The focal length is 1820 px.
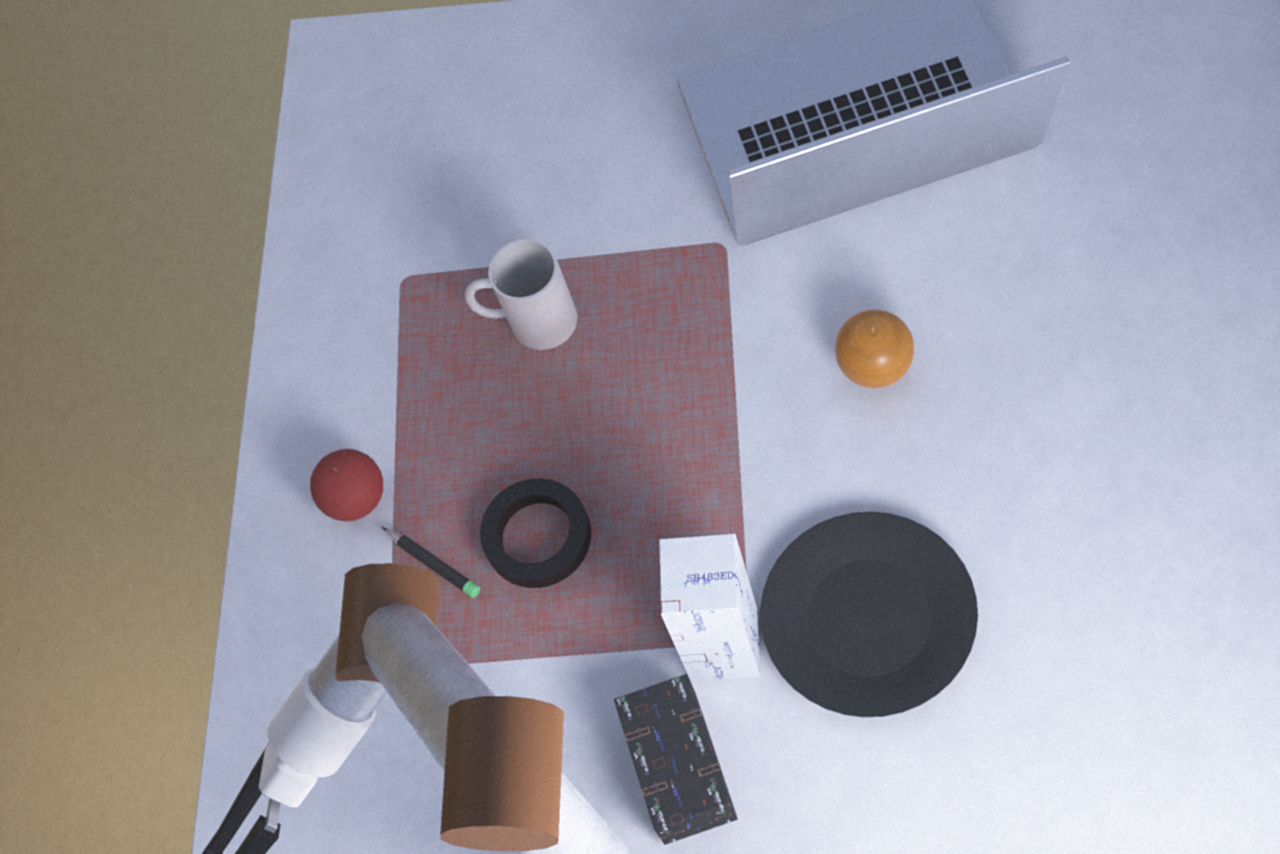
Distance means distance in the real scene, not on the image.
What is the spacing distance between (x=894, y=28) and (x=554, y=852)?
122.3 centimetres

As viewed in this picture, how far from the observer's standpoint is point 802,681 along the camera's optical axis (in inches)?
69.96

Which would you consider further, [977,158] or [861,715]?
[977,158]

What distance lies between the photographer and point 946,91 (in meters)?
2.041

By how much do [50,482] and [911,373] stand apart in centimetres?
168.9

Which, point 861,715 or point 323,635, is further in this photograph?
point 323,635

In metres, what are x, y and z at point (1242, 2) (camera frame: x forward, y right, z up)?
(2.045, 0.677, 0.477)

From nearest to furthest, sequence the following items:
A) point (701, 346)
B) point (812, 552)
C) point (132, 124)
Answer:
1. point (812, 552)
2. point (701, 346)
3. point (132, 124)

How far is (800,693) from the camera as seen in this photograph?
176.8 cm

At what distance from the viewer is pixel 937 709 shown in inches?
69.38

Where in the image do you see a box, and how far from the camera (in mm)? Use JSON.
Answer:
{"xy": [709, 607], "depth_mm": 1623}

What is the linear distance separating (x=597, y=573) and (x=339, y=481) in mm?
285

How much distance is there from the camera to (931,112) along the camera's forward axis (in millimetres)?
1799

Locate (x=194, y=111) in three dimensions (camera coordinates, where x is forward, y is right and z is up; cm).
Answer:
(330.5, -81.0, 57.3)

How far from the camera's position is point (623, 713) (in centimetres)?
173.8

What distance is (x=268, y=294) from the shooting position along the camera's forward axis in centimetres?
208.4

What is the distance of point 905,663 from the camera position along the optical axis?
1.782 meters

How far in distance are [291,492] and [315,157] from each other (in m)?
0.431
